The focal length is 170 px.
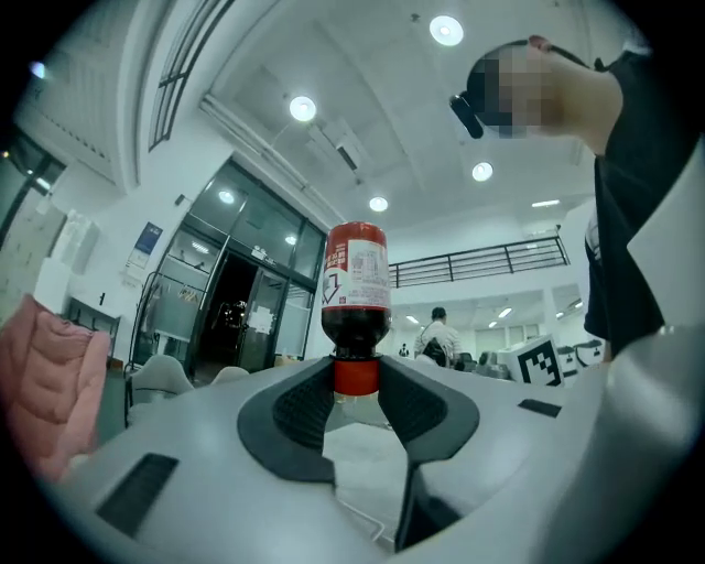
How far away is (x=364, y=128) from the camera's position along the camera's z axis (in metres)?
3.539

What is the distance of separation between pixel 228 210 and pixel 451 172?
6228 mm

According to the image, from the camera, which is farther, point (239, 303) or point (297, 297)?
point (297, 297)

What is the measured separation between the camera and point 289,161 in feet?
13.496

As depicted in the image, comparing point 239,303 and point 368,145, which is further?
point 368,145

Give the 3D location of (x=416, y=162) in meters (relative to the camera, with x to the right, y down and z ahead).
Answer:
(1.928, -3.500, 4.262)

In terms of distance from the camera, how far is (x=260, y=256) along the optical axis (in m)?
3.491

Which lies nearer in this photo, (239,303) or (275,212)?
(239,303)

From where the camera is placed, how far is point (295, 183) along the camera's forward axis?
4.001m

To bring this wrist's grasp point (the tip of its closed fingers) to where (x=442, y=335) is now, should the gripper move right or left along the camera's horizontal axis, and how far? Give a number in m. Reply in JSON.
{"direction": "right", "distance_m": 0.937}

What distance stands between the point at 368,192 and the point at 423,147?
229.6cm

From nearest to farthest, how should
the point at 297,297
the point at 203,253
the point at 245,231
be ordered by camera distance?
the point at 203,253 < the point at 245,231 < the point at 297,297

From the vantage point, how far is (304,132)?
11.328 ft

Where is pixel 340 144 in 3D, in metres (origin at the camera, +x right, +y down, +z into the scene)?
(-0.265, -2.827, 2.968)

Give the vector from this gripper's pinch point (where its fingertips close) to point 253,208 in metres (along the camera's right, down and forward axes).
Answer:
(-2.424, -1.727, 3.397)

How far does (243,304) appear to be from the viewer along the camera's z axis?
3.132 metres

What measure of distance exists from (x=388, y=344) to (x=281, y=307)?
17.946 ft

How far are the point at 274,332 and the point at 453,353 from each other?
3630mm

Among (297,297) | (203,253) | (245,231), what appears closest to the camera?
(203,253)

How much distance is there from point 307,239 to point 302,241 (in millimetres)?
269

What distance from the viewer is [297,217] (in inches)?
185.51

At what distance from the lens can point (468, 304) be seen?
405.5cm

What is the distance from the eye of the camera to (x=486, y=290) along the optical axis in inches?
139.90

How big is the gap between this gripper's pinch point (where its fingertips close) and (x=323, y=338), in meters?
4.660

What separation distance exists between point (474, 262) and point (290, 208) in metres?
5.453

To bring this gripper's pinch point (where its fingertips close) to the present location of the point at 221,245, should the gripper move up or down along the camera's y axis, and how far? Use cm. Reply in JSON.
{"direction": "up", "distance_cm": 70.6}

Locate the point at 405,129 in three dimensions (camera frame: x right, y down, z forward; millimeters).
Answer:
(1401, -3961, 3436)
